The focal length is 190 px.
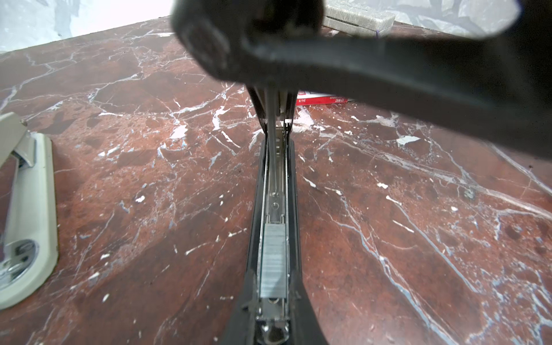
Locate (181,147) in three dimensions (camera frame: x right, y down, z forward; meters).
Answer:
(-0.093, -0.023, 0.193)

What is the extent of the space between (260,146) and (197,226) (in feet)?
0.302

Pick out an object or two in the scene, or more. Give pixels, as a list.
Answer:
- black stapler (273, 178)

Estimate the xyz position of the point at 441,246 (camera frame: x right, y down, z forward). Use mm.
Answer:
(119, 50, 139)

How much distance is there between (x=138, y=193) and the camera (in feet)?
0.526

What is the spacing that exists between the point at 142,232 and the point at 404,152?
9.47 inches

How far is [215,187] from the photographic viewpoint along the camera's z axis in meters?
0.166

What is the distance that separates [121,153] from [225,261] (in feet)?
0.485

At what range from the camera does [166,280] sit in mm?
122

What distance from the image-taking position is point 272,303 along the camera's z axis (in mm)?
72

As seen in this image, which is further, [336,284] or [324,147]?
[324,147]

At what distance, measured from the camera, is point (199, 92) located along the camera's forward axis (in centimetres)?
25.5

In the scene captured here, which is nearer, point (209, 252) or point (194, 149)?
point (209, 252)

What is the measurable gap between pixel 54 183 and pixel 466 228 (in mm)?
335

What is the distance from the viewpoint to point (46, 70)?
0.283 m

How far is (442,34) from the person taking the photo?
42.6 centimetres

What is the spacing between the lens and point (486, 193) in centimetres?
16.7
